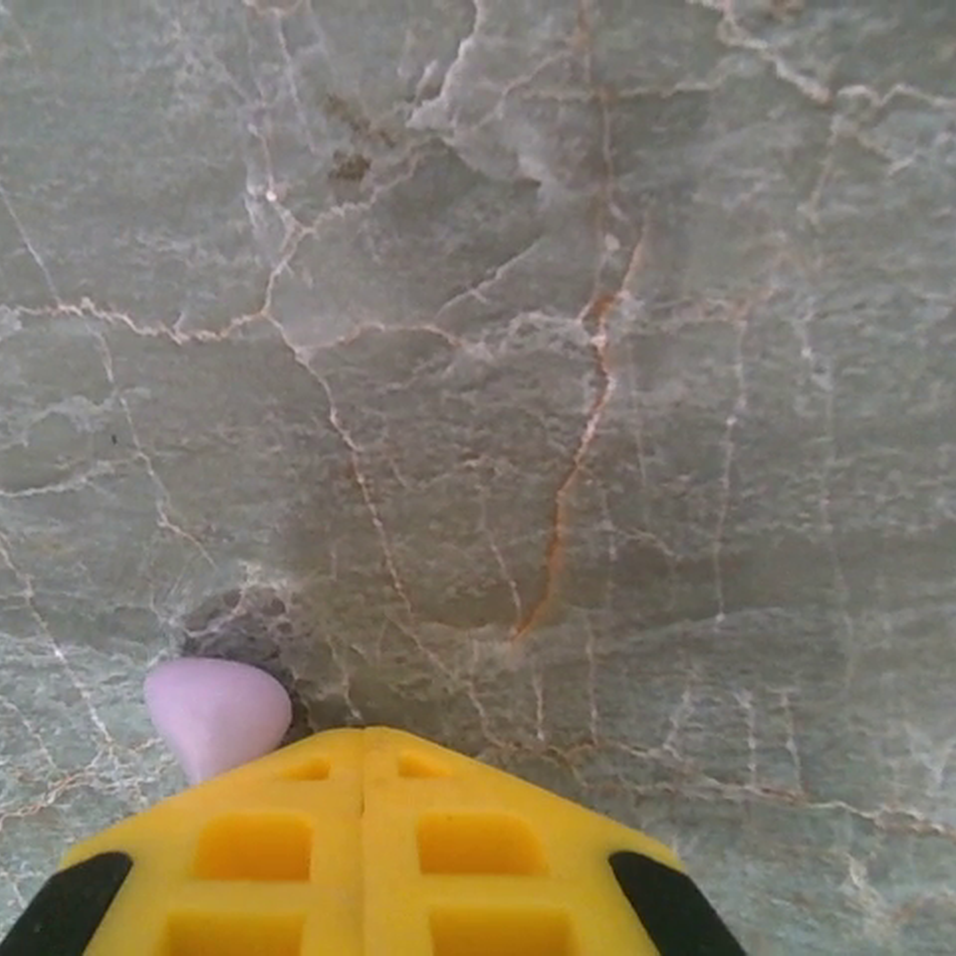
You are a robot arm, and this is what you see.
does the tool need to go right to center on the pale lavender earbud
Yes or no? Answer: No
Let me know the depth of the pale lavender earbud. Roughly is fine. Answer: ~9 centimetres
